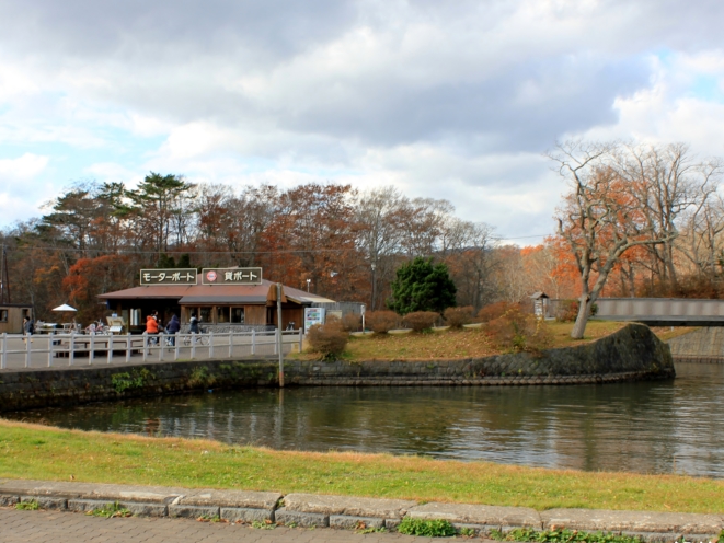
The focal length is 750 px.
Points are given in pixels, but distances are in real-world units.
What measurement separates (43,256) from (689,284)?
5206cm

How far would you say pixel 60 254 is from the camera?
62323 millimetres

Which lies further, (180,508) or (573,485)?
(573,485)

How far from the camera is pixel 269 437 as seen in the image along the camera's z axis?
17925 mm

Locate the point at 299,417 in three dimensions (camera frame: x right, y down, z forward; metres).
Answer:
(-1.84, 4.31, 22.07)

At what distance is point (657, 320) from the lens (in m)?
43.6

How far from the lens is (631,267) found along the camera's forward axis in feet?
192

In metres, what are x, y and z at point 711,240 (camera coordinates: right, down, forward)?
(27.63, -2.46, 60.84)

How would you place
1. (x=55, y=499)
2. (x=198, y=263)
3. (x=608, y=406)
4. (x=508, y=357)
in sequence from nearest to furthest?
(x=55, y=499)
(x=608, y=406)
(x=508, y=357)
(x=198, y=263)

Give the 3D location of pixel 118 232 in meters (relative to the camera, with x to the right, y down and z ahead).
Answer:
(-19.94, -3.18, 60.99)

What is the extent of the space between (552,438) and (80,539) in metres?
14.4

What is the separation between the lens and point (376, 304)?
6646 centimetres

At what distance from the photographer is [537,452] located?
15999 mm

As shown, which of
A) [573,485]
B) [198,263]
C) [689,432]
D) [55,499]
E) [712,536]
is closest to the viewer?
[712,536]

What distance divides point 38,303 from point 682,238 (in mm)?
56060

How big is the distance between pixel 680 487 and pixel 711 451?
942 centimetres

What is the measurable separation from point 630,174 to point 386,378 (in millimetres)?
34896

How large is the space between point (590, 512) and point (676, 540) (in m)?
0.70

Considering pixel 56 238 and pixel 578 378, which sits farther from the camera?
pixel 56 238

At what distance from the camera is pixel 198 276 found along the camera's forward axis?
46191mm

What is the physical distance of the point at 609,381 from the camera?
35.5 m

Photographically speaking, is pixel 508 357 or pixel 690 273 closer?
pixel 508 357

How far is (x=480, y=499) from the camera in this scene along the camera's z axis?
6860 mm
